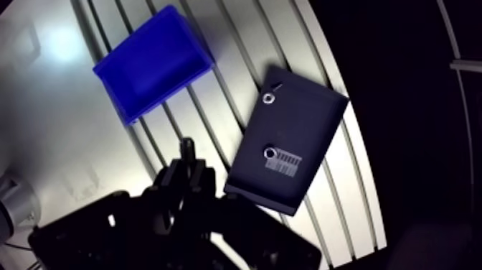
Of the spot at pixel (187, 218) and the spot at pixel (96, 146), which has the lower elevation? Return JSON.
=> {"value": "spot at pixel (96, 146)"}
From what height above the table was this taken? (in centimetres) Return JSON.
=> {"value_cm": 41.7}
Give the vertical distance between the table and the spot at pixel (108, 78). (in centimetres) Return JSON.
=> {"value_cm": 2.5}
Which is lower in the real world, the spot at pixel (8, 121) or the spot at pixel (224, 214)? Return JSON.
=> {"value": "spot at pixel (8, 121)"}
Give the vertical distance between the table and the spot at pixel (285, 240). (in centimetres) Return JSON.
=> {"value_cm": 33.1}
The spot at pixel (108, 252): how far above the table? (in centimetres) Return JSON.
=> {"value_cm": 35.1}
